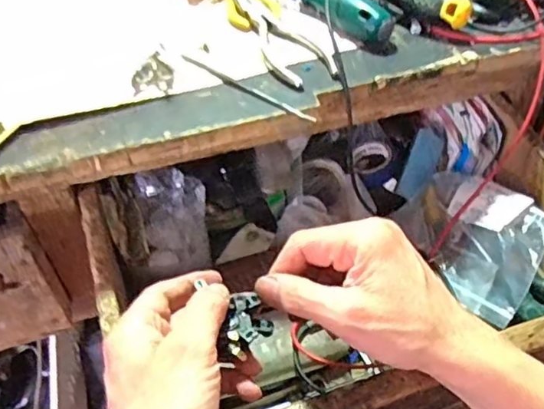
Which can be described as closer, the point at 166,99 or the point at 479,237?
the point at 166,99

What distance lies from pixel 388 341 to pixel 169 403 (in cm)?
12.4

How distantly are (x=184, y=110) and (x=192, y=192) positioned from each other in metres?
0.105

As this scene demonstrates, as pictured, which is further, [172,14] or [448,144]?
[448,144]

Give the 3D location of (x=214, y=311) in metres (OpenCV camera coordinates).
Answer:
(-0.032, 0.060, 0.324)

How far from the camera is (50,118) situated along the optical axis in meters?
0.405

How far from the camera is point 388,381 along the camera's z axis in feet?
1.172

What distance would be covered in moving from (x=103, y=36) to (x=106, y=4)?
0.170 ft

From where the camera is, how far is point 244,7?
48.9 centimetres

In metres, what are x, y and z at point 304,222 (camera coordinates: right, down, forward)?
(0.031, 0.017, 0.539)

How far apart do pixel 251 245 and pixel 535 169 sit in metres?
0.264

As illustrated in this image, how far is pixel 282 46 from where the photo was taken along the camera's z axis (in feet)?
1.491

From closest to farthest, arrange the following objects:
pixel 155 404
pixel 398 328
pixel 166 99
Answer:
1. pixel 155 404
2. pixel 398 328
3. pixel 166 99

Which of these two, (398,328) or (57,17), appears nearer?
(398,328)

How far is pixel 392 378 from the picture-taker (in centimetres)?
35.9

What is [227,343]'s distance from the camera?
345 mm

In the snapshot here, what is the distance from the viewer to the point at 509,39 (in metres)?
0.464

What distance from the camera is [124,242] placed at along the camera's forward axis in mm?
492

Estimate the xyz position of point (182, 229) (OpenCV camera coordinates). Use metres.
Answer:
(-0.077, 0.022, 0.498)

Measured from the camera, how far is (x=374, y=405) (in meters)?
0.347

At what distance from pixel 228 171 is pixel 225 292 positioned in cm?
21.3

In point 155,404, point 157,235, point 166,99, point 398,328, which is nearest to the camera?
point 155,404
